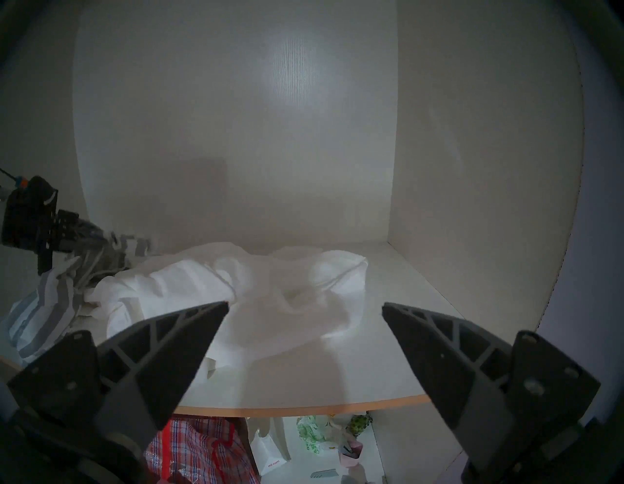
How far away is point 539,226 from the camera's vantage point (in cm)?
23.5

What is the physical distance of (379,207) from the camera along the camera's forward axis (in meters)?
0.699

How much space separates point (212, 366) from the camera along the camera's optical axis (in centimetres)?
28.6

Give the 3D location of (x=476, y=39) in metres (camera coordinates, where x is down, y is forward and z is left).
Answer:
(-0.307, 0.283, -0.260)

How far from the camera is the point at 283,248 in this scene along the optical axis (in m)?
0.653

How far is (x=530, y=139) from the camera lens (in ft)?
0.767

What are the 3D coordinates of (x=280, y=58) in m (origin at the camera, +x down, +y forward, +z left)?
(-0.452, 0.547, 0.070)

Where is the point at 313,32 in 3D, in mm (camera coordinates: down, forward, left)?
(-517, 526, -13)

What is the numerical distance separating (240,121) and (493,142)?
560 millimetres

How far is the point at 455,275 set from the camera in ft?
1.352

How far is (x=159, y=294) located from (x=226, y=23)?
665 mm

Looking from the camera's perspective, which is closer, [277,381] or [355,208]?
[277,381]

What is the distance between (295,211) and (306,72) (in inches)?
14.35

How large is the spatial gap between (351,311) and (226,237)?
473 millimetres

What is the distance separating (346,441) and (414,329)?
40.17 inches

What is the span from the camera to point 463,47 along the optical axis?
31.9 cm

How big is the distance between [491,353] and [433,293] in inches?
17.71

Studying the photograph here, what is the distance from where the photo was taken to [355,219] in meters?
0.709

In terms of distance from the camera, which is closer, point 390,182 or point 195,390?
point 195,390

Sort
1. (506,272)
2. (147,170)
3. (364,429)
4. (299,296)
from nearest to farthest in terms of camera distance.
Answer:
1. (506,272)
2. (299,296)
3. (147,170)
4. (364,429)

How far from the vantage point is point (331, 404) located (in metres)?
0.248

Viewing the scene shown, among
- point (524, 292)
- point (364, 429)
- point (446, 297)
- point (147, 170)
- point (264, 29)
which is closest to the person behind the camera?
point (524, 292)

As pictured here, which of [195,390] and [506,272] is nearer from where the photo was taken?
[195,390]
